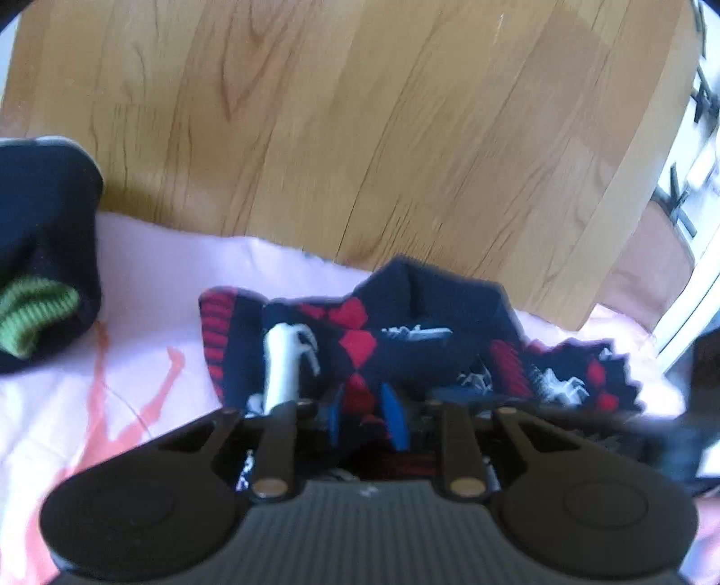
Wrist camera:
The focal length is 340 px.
Out of the point at [148, 236] and the point at [360, 36], closest to the camera is the point at [360, 36].
The distance from the camera to the point at [460, 439] comes out to 0.079 metres.
The point at [554, 116] lies at a distance from the point at [460, 439] of about 0.313 metres.
Of the point at [404, 101] and the point at [608, 172], the lower depth value goes to the point at [404, 101].
The z-distance from the camera to the point at [554, 116] is 0.243 metres.
The Euclidean distance from the point at [148, 236] to the point at [608, 172] measures 0.461 metres.
The estimated depth of the point at [432, 65] from the camera is 0.211 metres.
Straight-line distance, the point at [404, 101] to the point at [432, 65]: 0.039 metres.
